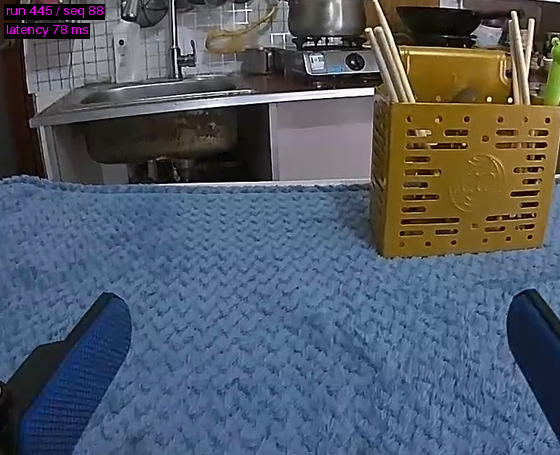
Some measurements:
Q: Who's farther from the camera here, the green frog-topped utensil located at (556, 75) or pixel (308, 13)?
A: Pixel (308, 13)
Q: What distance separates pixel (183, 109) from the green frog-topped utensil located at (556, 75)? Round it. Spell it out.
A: Ninety centimetres
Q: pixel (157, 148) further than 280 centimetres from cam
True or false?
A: False
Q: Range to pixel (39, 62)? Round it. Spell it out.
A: One hundred forty-four centimetres
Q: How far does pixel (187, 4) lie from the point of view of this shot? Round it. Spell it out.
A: One hundred thirty-nine centimetres
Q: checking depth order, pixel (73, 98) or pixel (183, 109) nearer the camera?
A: Pixel (183, 109)
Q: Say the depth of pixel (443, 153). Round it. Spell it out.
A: Thirty-three centimetres
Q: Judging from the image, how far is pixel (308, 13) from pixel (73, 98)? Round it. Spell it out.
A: Seventy-five centimetres
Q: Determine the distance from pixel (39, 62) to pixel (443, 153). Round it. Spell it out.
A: One hundred fifty-nine centimetres
